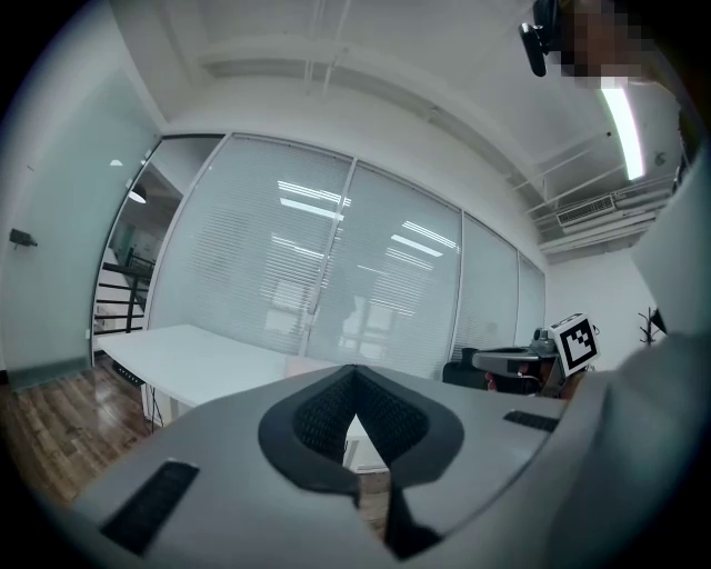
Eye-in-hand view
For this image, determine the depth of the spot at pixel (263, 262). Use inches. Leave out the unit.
36.1
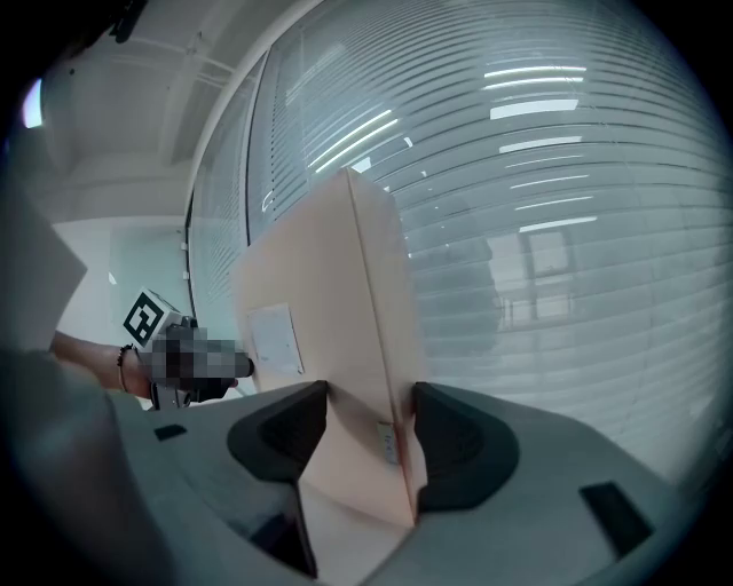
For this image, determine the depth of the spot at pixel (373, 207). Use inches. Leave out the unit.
3.5
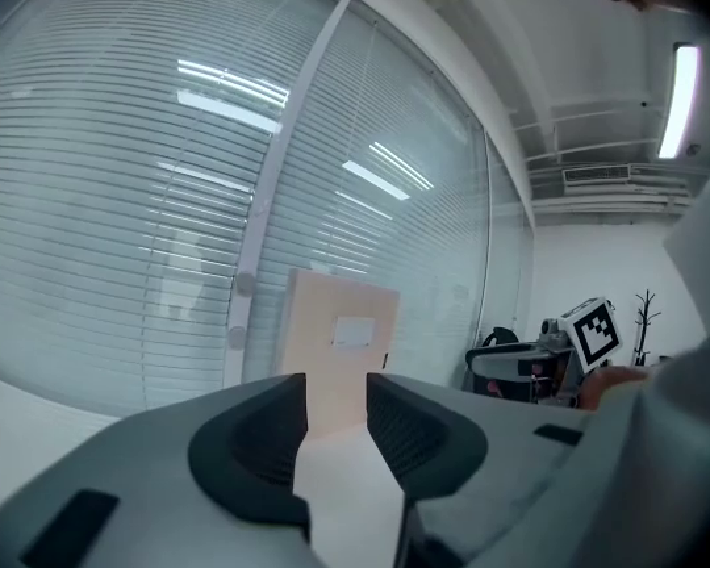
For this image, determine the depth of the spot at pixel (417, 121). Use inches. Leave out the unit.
23.1
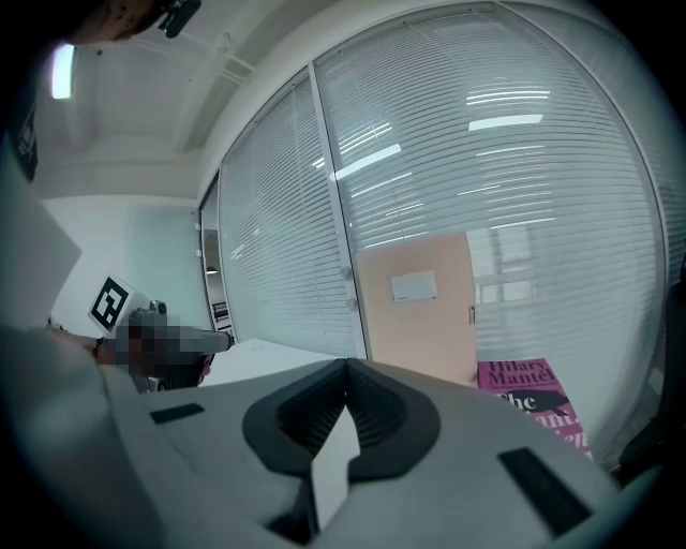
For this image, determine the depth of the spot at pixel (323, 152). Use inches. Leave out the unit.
19.6
